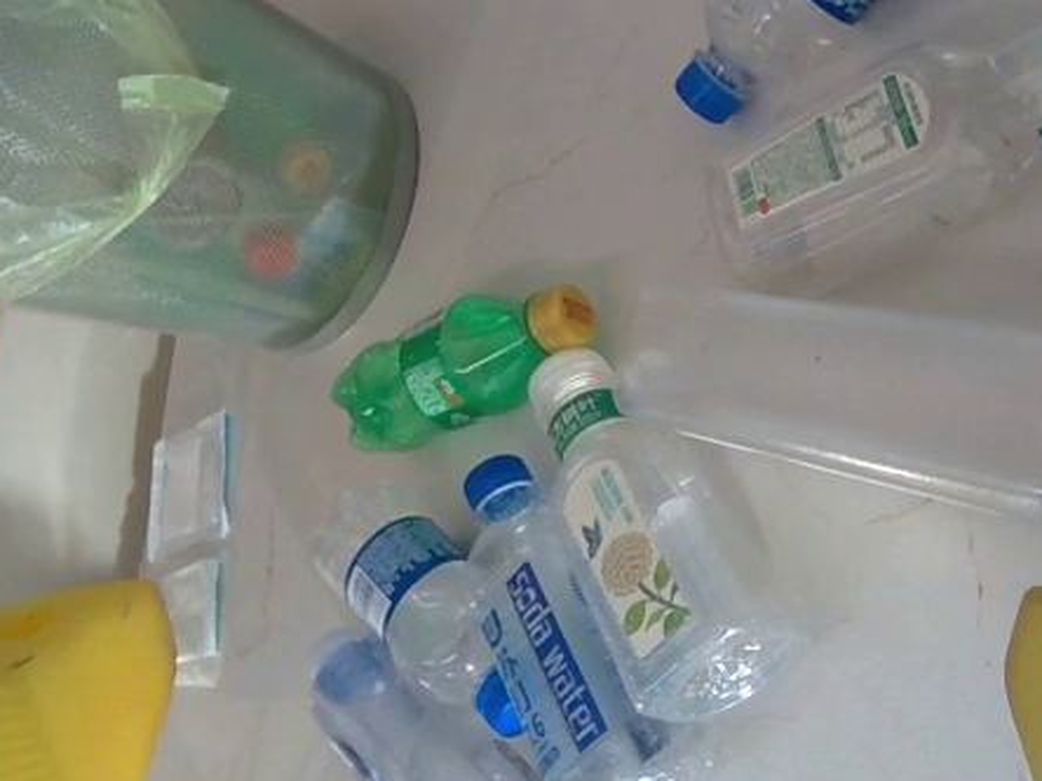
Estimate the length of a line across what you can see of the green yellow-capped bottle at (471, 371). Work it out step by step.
Actual span ≈ 5.4 cm
Opposite edges: (444, 310), (490, 413)
Apparent span = √((490 − 444)² + (413 − 310)²) = 113 px
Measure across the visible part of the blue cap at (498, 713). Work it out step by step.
Actual span ≈ 2.7 cm
Opposite edges: (481, 680), (512, 738)
Apparent span = √((512 − 481)² + (738 − 680)²) = 66 px
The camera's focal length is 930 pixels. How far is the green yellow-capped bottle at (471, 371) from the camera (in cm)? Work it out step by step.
Depth = focal length × actual span / apparent span = 930 × 5.4 / 113 = 44.4 cm
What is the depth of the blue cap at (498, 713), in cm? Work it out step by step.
Depth = focal length × actual span / apparent span = 930 × 2.7 / 66 = 38.0 cm
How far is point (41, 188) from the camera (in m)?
0.423
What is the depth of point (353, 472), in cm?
57.0
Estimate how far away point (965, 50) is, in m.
0.308
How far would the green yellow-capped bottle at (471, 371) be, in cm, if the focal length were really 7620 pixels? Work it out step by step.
Depth = focal length × actual span / apparent span = 7620 × 5.4 / 113 = 364.1 cm
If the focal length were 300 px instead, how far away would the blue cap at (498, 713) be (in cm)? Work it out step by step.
Depth = focal length × actual span / apparent span = 300 × 2.7 / 66 = 12.3 cm
